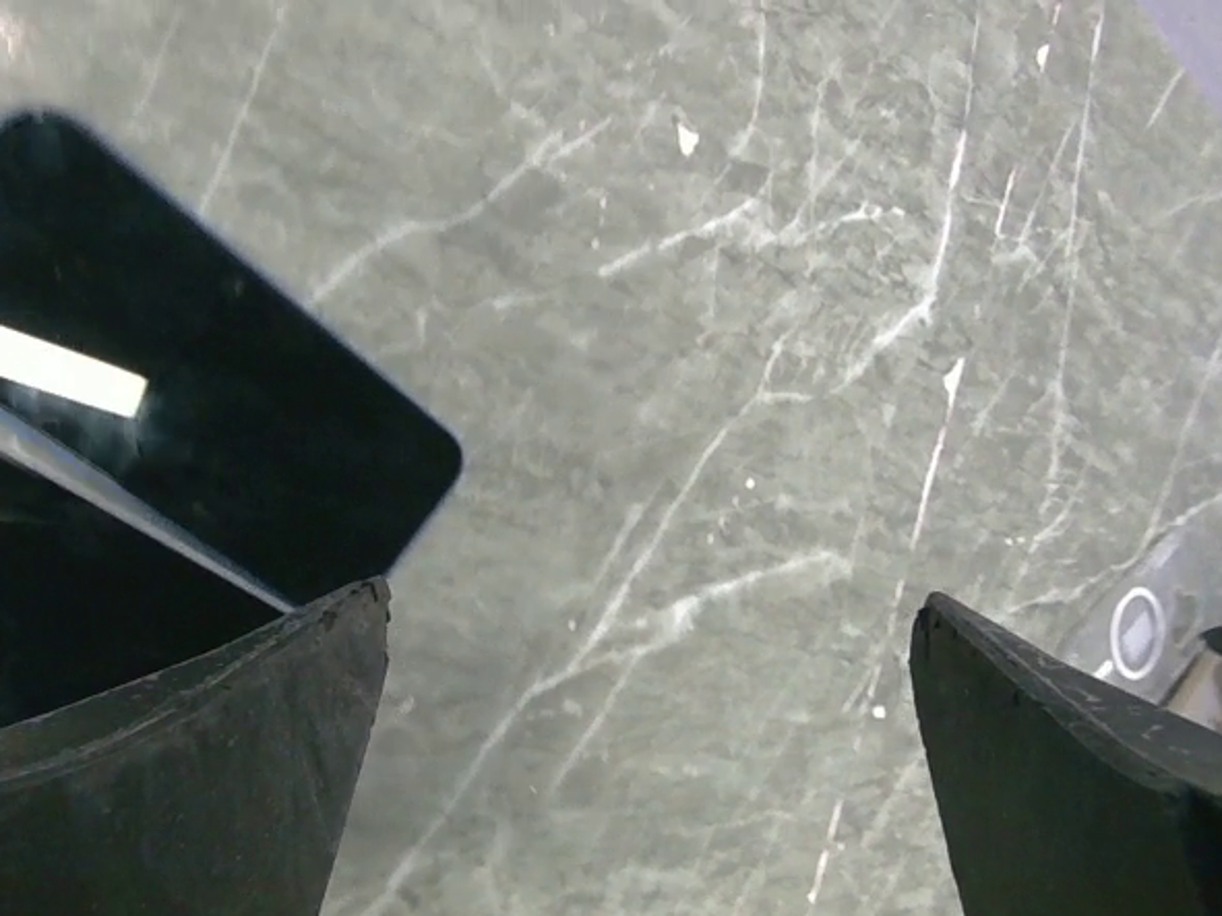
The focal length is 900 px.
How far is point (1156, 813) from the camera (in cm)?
7.2
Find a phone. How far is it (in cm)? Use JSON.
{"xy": [44, 278], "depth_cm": 22.2}
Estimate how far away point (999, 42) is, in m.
0.46
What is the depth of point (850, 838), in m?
0.40
